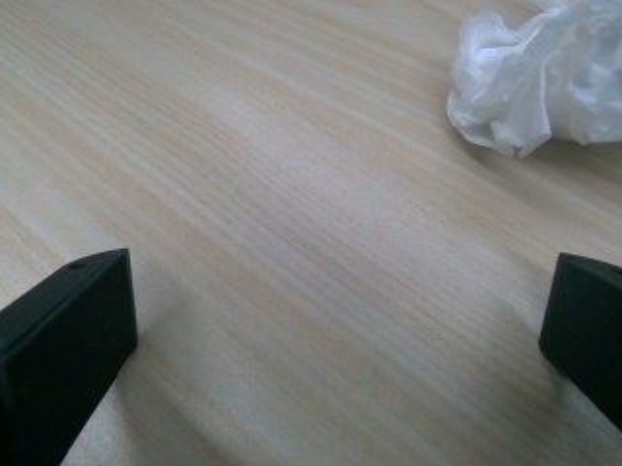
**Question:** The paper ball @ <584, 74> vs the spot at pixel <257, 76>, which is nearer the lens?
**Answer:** paper ball @ <584, 74>

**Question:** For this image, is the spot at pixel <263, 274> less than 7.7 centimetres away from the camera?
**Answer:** No.

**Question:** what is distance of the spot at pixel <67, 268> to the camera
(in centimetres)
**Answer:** 7.2

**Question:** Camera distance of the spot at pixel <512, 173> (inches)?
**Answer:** 4.8

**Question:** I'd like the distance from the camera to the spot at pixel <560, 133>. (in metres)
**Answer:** 0.105

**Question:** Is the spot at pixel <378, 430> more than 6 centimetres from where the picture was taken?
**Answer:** Yes.

